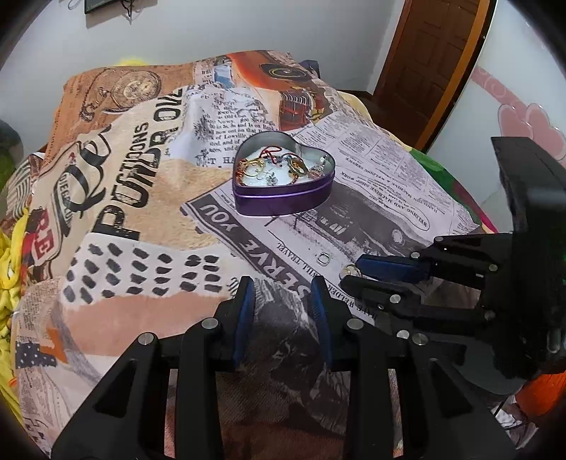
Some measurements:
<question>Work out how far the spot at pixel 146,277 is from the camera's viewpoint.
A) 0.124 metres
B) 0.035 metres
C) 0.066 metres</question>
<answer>A)</answer>
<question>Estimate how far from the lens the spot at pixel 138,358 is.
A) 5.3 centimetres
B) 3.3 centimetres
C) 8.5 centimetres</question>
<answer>A)</answer>
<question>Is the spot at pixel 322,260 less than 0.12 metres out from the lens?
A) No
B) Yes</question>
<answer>A)</answer>
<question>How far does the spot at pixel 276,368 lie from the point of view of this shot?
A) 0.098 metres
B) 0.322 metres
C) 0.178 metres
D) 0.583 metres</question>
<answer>A)</answer>
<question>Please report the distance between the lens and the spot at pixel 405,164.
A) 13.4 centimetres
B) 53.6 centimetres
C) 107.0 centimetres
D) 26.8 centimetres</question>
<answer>D)</answer>
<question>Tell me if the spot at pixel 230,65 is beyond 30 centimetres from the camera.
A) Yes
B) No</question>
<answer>A)</answer>
